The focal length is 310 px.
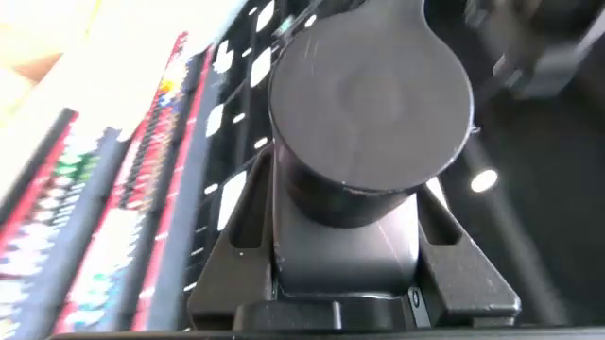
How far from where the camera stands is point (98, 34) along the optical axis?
2.406ft

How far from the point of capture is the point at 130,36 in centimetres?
104.9

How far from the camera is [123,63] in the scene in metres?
0.959

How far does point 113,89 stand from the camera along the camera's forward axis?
0.881 meters
